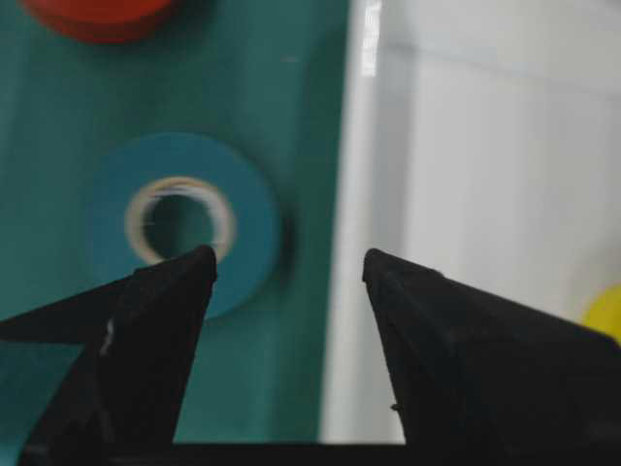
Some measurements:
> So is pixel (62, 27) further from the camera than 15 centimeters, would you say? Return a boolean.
True
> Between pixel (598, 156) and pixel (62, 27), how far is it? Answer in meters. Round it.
0.25 meters
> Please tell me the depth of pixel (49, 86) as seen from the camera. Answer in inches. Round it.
10 inches
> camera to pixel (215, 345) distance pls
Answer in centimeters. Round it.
25 centimeters
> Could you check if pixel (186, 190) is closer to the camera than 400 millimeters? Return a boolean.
True
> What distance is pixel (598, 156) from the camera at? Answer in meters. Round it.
0.30 meters
